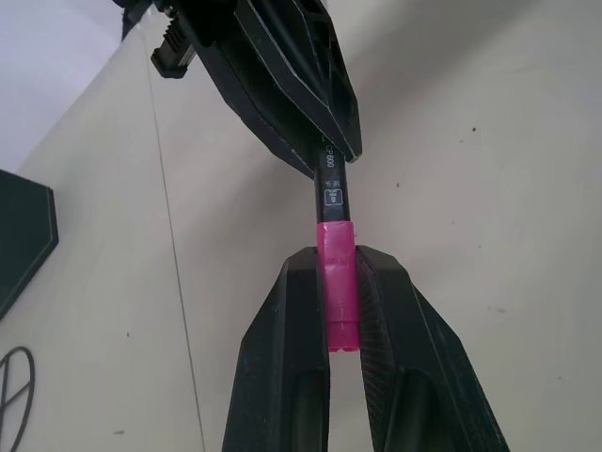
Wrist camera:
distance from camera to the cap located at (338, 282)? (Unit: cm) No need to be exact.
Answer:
The distance between the lens and the cap located at (338, 282) is 9 centimeters.
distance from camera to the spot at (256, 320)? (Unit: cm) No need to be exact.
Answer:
The distance between the lens and the spot at (256, 320) is 7 centimeters.
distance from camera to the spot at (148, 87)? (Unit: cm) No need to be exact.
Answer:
The distance between the lens and the spot at (148, 87) is 43 centimeters.
